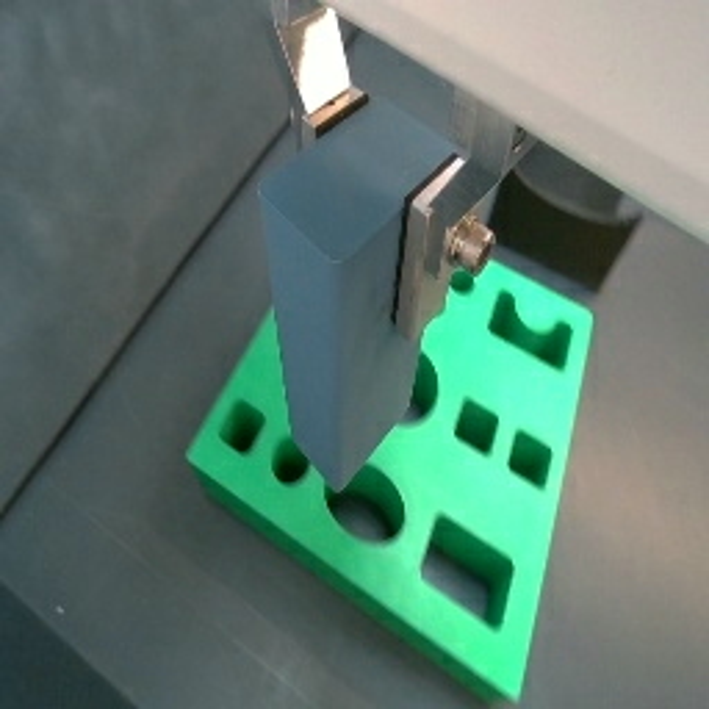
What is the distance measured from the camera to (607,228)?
14.75 inches

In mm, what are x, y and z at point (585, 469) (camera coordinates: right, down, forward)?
(190, 67, 342)

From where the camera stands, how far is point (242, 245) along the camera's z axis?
43.3 centimetres

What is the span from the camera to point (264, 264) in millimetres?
423

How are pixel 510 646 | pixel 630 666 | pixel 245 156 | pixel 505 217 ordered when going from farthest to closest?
1. pixel 245 156
2. pixel 505 217
3. pixel 630 666
4. pixel 510 646

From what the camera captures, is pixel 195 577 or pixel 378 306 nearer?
pixel 378 306

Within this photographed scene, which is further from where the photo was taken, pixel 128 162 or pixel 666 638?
pixel 128 162

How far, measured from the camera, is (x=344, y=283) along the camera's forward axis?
0.111 meters

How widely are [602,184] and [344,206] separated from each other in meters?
0.428

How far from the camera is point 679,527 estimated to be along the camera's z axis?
0.324 m

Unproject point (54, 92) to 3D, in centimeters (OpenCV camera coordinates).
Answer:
(-23.0, -15.6, 33.8)

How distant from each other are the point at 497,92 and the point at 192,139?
42.3 centimetres

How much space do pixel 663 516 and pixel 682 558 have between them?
0.023 meters

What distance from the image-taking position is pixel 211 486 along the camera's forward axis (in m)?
0.300

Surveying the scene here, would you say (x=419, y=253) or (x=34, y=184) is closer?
(x=419, y=253)

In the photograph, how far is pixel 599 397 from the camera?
14.51 inches

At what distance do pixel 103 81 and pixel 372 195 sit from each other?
0.358m

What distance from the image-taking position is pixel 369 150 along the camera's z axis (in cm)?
12.6

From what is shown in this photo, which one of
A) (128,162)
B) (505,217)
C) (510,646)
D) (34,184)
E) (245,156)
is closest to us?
(510,646)

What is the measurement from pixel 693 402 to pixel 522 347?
159 millimetres

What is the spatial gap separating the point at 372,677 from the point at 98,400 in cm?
27.0

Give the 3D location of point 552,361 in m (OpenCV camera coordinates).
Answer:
(0.172, 0.002, 0.360)

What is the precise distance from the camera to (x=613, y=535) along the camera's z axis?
1.053 feet
